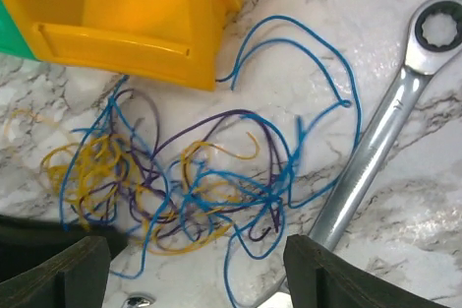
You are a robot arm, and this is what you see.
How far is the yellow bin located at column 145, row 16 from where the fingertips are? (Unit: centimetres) The distance separating the yellow bin from the fingertips is 17.6 cm.
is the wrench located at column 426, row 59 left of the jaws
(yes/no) no
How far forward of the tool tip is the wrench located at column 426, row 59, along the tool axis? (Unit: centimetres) The gripper's remaining advance to be level with the wrench located at column 426, row 59 is 10.6 cm.
